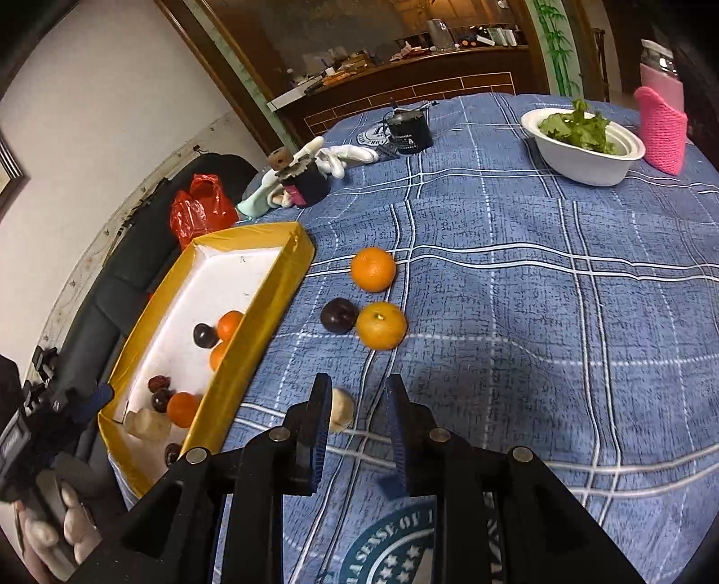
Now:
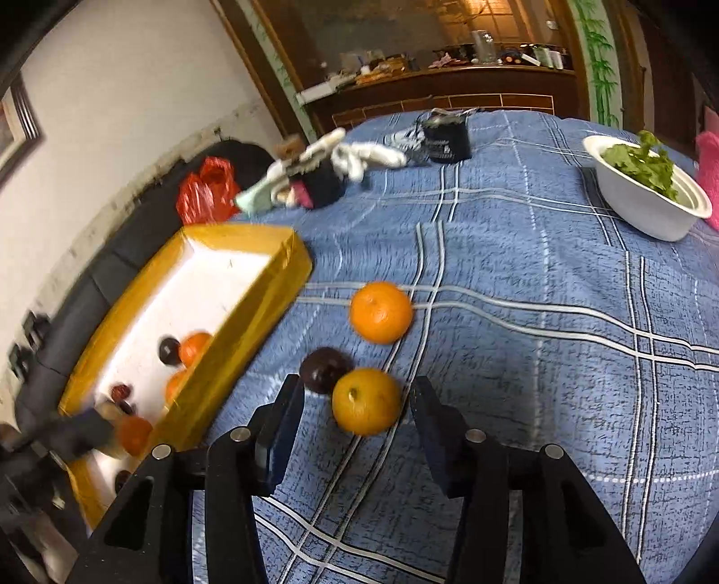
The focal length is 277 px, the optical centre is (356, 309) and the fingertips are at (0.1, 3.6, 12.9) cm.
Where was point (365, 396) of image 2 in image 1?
[381, 316]
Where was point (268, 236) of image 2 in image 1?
[277, 230]
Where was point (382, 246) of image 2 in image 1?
[367, 225]
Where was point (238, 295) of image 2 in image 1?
[259, 279]
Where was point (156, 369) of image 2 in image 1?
[193, 352]
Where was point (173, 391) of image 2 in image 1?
[218, 357]
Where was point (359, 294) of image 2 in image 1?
[356, 257]
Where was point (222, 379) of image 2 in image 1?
[257, 343]
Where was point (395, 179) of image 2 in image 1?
[371, 172]
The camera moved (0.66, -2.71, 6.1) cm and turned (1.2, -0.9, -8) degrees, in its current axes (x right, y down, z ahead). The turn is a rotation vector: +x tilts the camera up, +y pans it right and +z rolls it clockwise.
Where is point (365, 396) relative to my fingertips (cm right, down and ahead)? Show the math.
Same point in image 1: (381, 316)
Lens distortion: small
With the camera's turn undone = (381, 316) rotated by (-1.2, 0.9, 8) degrees = (384, 326)
Parallax in y = 326 − 396 = -70 px
Pixels from centre = 326 − 309 = 17 px
Depth = (focal length × move down − pixels from centre × move ahead) ÷ parallax = (277 × (-2.71) − 17 × 6.1) ÷ (-70) = (-750.67 − 103.7) ÷ (-70) = -854.37 ÷ (-70) = 12.2 cm
Right of the camera ≈ 0.4 cm
Down from the camera ≈ 4.0 cm
From the fingertips = (right, down, depth) − fingertips = (0.4, 4.0, 12.2) − (0.1, 3.6, 12.9) = (0.3, 0.4, -0.7) cm
Between the fingers? yes
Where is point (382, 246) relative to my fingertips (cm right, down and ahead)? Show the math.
Same point in image 1: (367, 225)
Lens distortion: too large to triangulate
Depth by eye ≈ 20.7 cm
Right of the camera = (x − centre x) × depth ÷ focal length = (382 − 356) × 20.7 ÷ 277 = 1.9 cm
Down from the camera = (y − centre y) × depth ÷ focal length = (246 − 309) × 20.7 ÷ 277 = -4.7 cm
From the fingertips = (right, down, depth) − fingertips = (1.9, -4.7, 20.7) − (0.1, 3.6, 12.9) = (1.8, -8.3, 7.8) cm
Between the fingers? no
